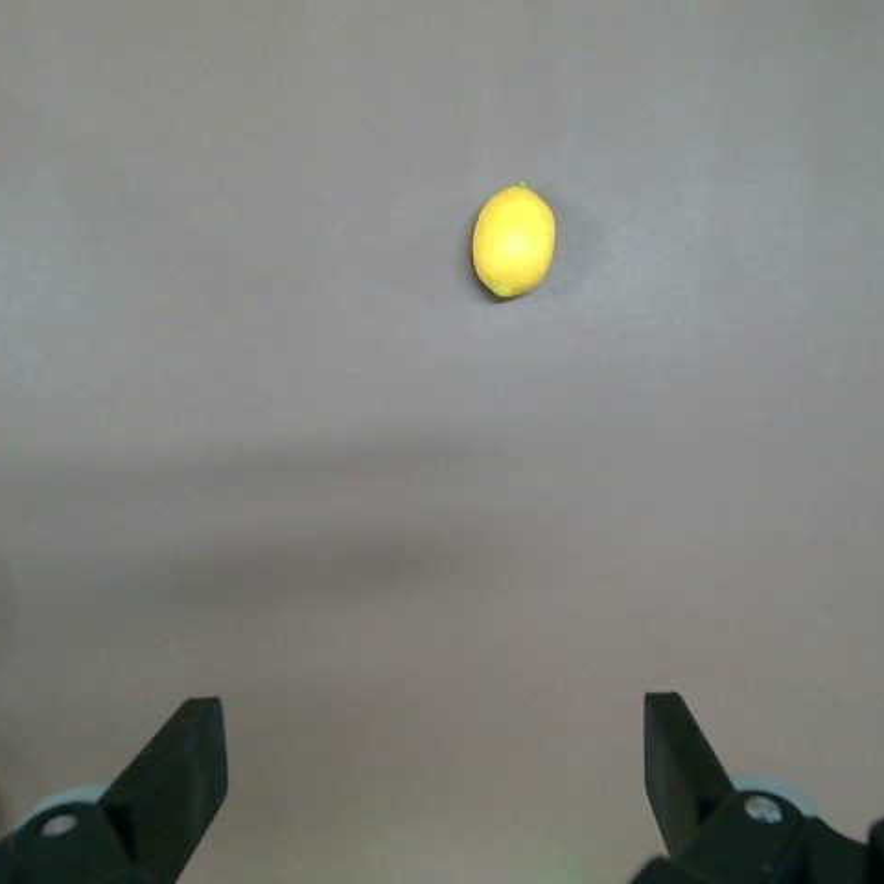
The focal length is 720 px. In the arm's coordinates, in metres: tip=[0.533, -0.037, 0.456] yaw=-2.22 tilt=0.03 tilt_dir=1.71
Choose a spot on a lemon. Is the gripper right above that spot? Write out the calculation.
Lemon: at (512, 244)
Where the gripper would land: (475, 443)
Error right in the image: about 0.032 m
Error up in the image: about 0.158 m
Image right, in the arm's axes = (cos(yaw), sin(yaw)) = (cos(-2.22), sin(-2.22)) = (-0.605, -0.797)
Image up, in the arm's axes = (-sin(yaw), cos(yaw)) = (0.797, -0.605)
Move = error right * image right + error up * image up = 0.032 * (-0.605, -0.797) + 0.158 * (0.797, -0.605) = (0.107, -0.121) m
Target = tip + move = (0.533, -0.037) + (0.107, -0.121) = (0.640, -0.158) m
Distance to move = sqrt(0.107^2 + (-0.121)^2) = 0.162 m
Lined up (within 0.02 m)? 0.162 >= 0.02, so no
